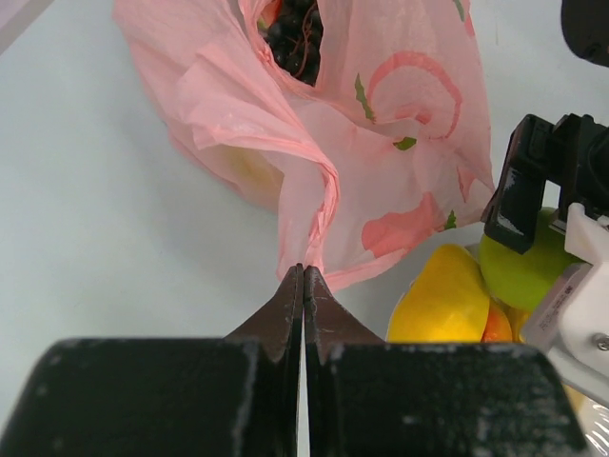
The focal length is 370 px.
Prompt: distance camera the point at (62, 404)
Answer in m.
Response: 0.03

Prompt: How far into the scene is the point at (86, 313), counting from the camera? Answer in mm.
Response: 347

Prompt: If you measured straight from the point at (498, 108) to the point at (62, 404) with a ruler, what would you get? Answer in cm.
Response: 44

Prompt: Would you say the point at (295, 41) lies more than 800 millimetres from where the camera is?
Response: No.

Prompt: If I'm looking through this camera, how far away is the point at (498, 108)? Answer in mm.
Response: 387

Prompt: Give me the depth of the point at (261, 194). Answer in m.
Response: 0.35

